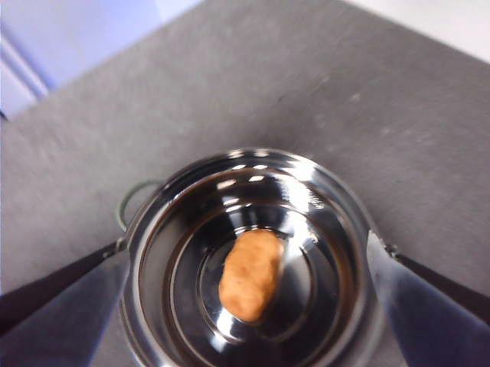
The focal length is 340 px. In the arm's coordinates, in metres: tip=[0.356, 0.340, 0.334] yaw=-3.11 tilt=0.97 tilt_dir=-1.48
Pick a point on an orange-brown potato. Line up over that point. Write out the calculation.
Orange-brown potato: at (251, 274)
Where the gripper would land: (269, 355)
Offset right in the picture ≈ -0.014 m
Offset up in the picture ≈ 0.060 m
Picture right, in the arm's axes = (cos(yaw), sin(yaw)) = (cos(-3.11), sin(-3.11)) = (-1.000, -0.032)
Picture up, in the arm's axes = (-sin(yaw), cos(yaw)) = (0.032, -1.000)
Move = offset right × picture right + offset up × picture up = -0.014 × (-1.000, -0.032) + 0.060 × (0.032, -1.000) = (0.016, -0.060) m
Target = tip + move = (0.356, 0.340) + (0.016, -0.060) = (0.372, 0.280) m
Distance to move = √(0.016² + (-0.060)²) = 0.062 m
Lined up before moving (within 0.02 m)? 0.062 ≥ 0.02, so no
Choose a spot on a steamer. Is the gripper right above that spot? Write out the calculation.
Steamer: at (253, 154)
Where the gripper would land: (269, 355)
Offset right in the picture ≈ -0.011 m
Offset up in the picture ≈ 0.170 m
Picture right, in the arm's axes = (cos(yaw), sin(yaw)) = (cos(-3.11), sin(-3.11)) = (-1.000, -0.032)
Picture up, in the arm's axes = (-sin(yaw), cos(yaw)) = (0.032, -1.000)
Move = offset right × picture right + offset up × picture up = -0.011 × (-1.000, -0.032) + 0.170 × (0.032, -1.000) = (0.016, -0.170) m
Target = tip + move = (0.356, 0.340) + (0.016, -0.170) = (0.372, 0.170) m
Distance to move = √(0.016² + (-0.170)²) = 0.171 m
Lined up (within 0.02 m)? 0.171 ≥ 0.02, so no
